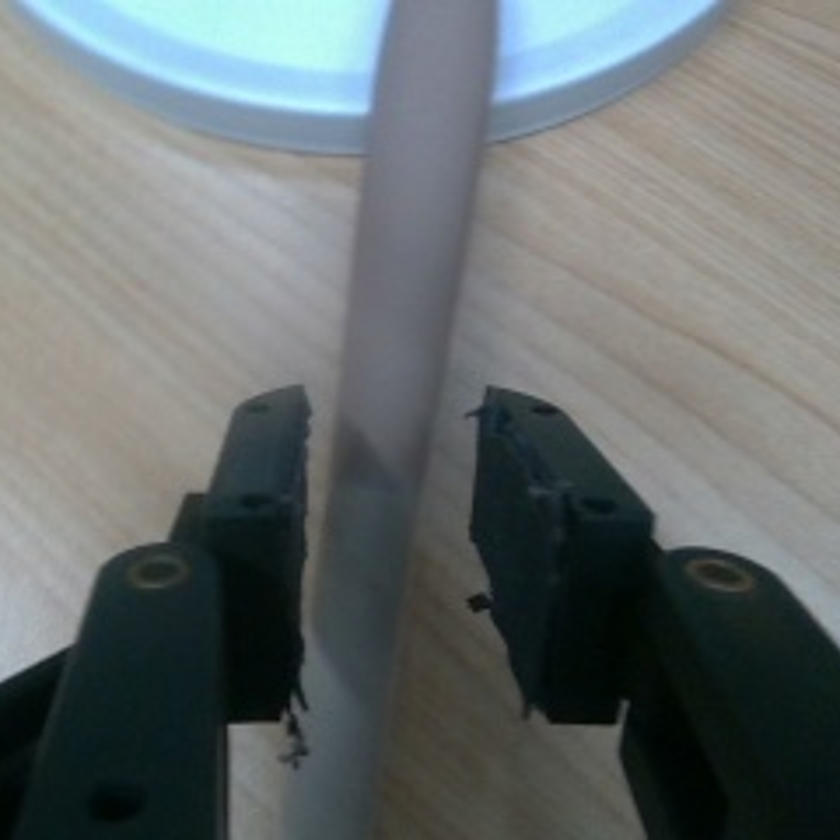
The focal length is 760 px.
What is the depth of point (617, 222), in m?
0.156
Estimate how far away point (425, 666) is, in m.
0.128
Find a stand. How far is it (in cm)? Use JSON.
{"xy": [278, 68], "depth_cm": 15.7}
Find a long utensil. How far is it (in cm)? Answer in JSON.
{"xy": [414, 316], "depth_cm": 12.6}
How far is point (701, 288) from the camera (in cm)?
15.1
